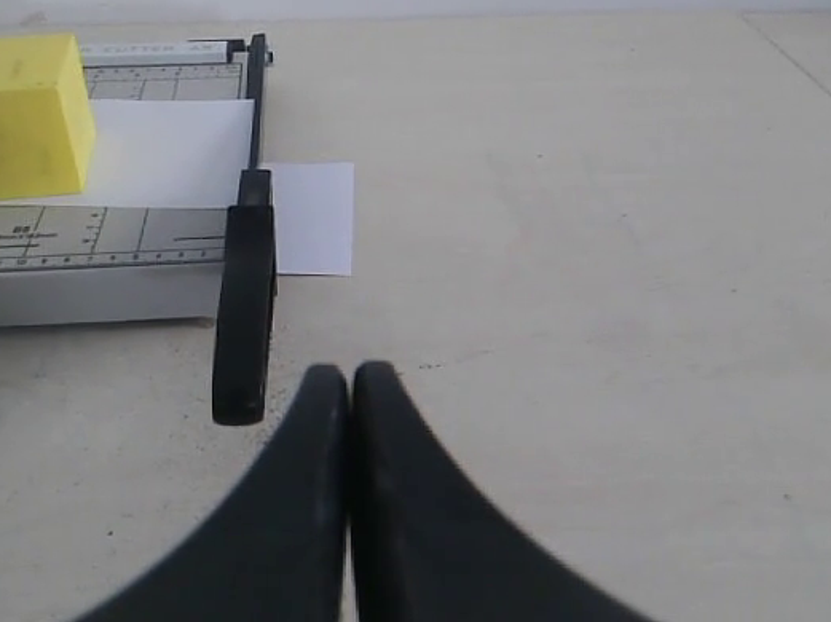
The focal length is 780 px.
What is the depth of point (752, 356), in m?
0.360
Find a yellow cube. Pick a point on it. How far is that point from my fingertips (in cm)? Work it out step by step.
Where the fingertips would meet: pixel (349, 420), depth ≈ 12.0 cm
Yellow cube: pixel (7, 106), depth ≈ 36.3 cm
Ahead = object depth − fingertip depth = 36.3 − 12.0 = 24.3 cm
Right of the fingertips ≈ -15.8 cm
Down from the fingertips ≈ -8.0 cm
Total distance = √(ahead² + right² + down²) = √(24.3² + (-15.8)² + (-8.0)²) = 30.1 cm
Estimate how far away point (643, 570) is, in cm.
27.9
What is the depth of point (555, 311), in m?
0.383
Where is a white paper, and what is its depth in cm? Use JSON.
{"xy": [315, 193], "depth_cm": 46.2}
